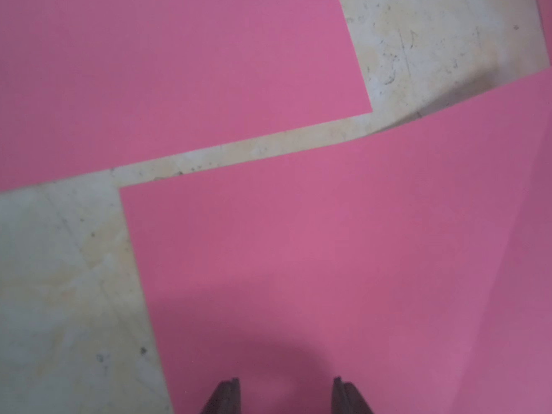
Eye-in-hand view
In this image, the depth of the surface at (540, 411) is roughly 11 centimeters.
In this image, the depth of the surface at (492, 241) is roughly 12 centimeters.
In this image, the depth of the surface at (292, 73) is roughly 11 centimeters.
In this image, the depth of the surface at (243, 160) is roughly 10 centimeters.
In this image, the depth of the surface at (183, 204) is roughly 9 centimeters.
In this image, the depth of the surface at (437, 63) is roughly 14 centimeters.
